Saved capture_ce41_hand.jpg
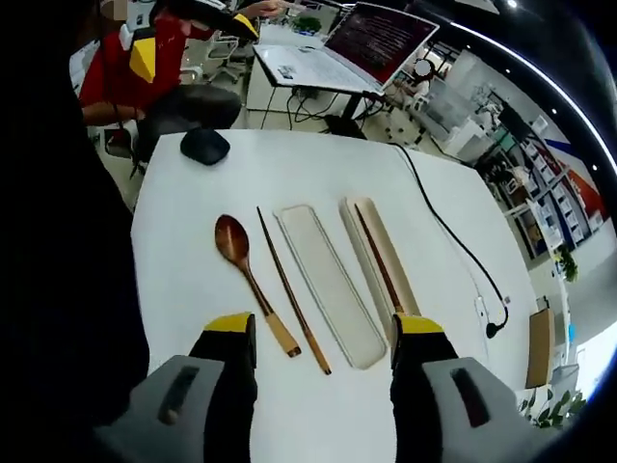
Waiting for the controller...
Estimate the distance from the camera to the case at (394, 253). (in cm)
28.5

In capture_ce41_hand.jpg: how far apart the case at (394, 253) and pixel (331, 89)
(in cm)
33.0

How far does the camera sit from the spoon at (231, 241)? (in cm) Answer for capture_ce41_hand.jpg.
22.5

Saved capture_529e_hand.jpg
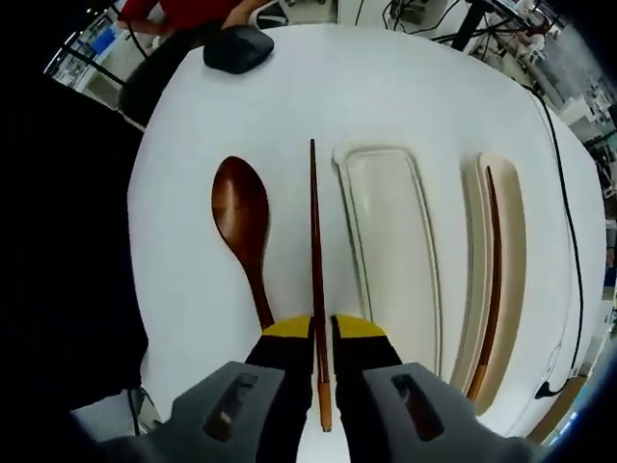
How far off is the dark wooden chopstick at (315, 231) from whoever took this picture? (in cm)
12.9

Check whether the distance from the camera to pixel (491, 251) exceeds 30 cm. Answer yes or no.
no

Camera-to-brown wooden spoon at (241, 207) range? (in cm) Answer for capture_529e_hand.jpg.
12.0

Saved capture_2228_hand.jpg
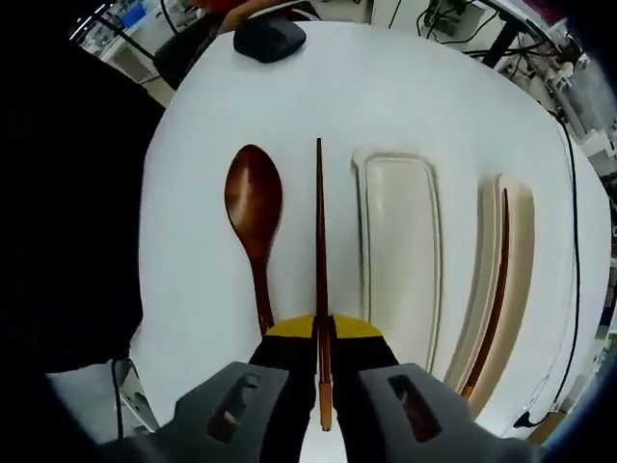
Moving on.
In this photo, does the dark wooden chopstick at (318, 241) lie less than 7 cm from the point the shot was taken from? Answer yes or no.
no

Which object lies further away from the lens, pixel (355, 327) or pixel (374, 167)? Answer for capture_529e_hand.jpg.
pixel (374, 167)

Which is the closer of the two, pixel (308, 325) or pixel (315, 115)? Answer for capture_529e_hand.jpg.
pixel (308, 325)

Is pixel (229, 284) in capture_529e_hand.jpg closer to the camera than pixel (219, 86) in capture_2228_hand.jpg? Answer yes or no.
yes

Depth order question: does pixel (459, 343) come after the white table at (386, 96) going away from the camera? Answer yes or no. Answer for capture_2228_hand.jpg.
no

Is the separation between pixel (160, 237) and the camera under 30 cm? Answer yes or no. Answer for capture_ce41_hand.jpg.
yes

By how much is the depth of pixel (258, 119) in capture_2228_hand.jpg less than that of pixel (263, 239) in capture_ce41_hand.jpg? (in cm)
11.2

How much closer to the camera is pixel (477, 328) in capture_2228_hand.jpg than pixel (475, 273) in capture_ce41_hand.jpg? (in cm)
26.1

